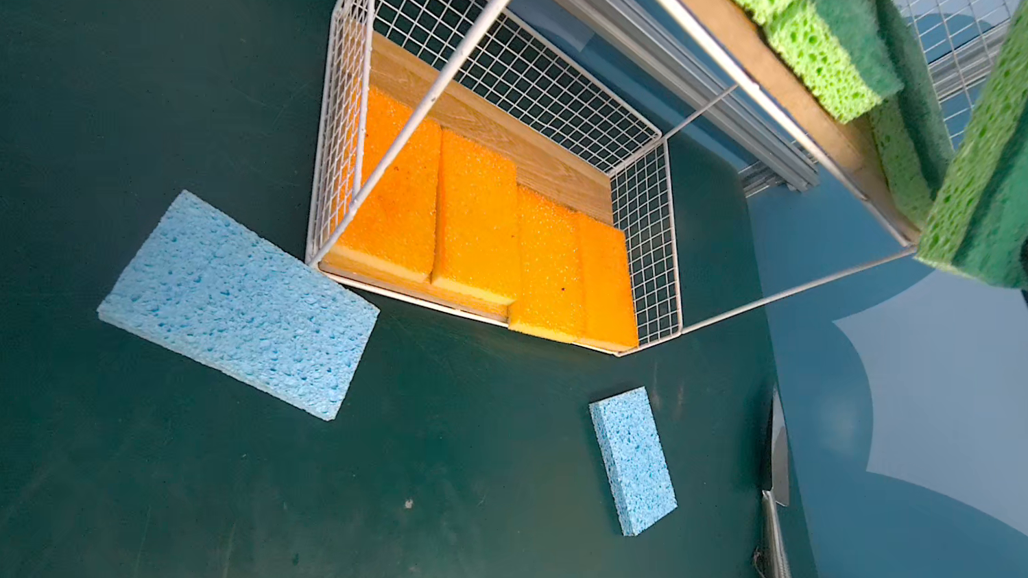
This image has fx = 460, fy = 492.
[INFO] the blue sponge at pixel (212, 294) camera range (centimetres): 24.3
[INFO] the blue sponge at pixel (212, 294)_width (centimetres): 7.2
